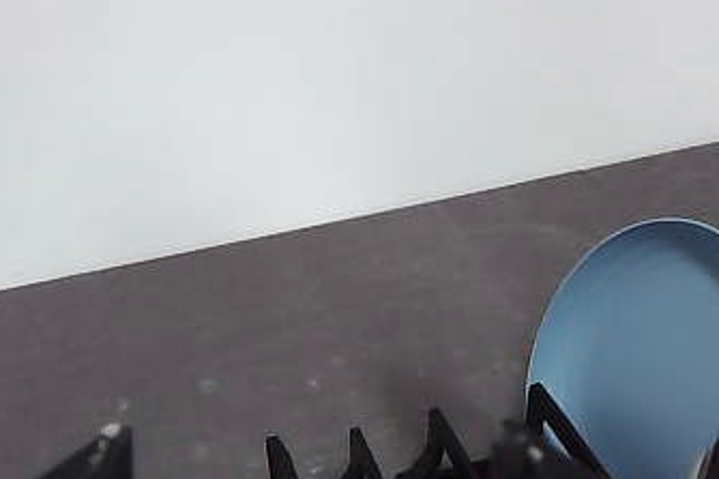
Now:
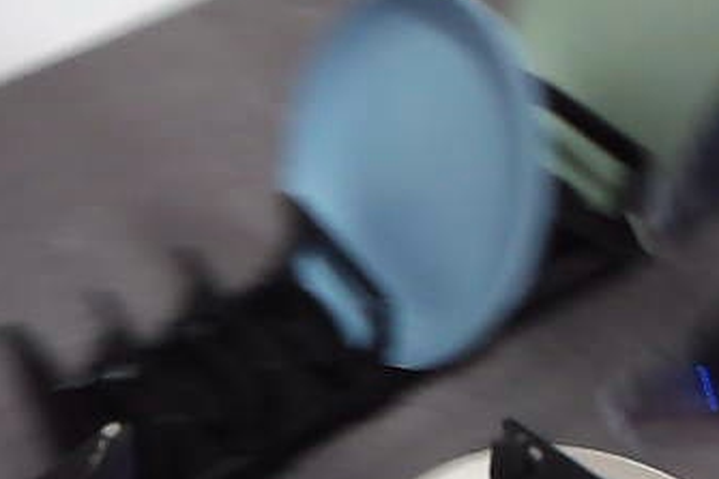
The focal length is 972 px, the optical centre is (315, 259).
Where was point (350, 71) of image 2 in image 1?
[614, 290]
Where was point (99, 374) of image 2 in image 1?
out of view
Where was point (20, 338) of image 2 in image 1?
[270, 451]
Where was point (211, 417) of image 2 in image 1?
out of view
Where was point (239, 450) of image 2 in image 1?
out of view
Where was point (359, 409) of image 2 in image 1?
out of view
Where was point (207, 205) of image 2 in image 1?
[444, 380]
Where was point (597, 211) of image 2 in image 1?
out of view
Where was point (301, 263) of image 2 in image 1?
hidden
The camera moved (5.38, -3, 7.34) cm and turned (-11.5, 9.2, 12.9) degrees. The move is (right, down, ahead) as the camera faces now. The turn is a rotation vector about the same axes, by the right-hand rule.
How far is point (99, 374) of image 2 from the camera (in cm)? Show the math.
In image 1: out of view, so can't triangulate
Estimated depth: about 53.2 cm
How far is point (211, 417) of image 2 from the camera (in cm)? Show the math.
In image 1: out of view, so can't triangulate
Estimated depth: about 51.8 cm
